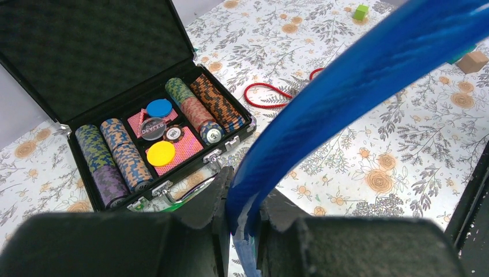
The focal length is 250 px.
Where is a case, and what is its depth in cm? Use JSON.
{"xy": [94, 54], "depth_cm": 45.2}
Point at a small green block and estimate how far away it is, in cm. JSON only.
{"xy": [360, 14], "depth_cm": 62.7}
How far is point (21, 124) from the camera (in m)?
0.507
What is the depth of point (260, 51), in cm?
59.7
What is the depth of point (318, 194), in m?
0.404
